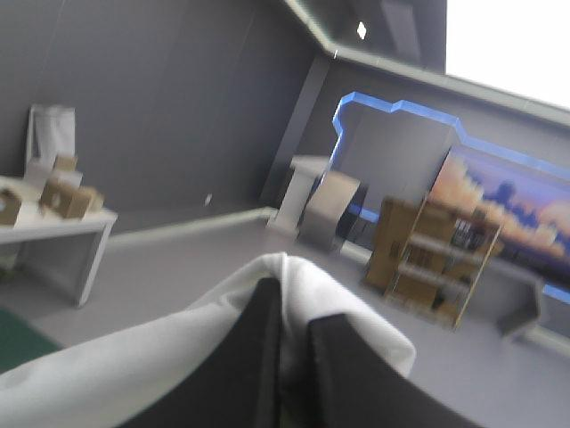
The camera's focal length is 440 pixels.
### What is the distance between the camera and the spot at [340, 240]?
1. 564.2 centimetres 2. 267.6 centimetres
1

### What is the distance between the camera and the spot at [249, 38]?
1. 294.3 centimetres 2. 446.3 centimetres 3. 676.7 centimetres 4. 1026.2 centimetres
2

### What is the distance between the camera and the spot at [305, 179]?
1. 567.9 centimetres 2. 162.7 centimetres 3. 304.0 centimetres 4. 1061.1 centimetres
1

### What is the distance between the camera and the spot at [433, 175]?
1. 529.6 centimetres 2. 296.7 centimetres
1

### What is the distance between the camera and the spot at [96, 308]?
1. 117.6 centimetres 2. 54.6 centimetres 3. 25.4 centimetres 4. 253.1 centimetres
4

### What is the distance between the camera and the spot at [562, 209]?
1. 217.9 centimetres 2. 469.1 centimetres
2

